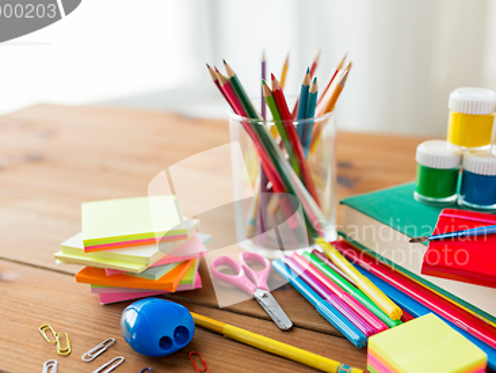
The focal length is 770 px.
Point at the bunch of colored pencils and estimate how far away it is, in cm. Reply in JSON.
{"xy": [286, 133], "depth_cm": 63.3}
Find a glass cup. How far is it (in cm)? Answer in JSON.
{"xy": [297, 182], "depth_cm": 64.7}
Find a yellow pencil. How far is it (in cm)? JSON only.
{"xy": [282, 349], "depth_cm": 55.2}
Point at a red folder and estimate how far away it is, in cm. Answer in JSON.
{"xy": [462, 315], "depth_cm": 56.8}
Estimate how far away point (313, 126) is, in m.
0.648
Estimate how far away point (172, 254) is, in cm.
61.5
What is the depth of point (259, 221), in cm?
66.9
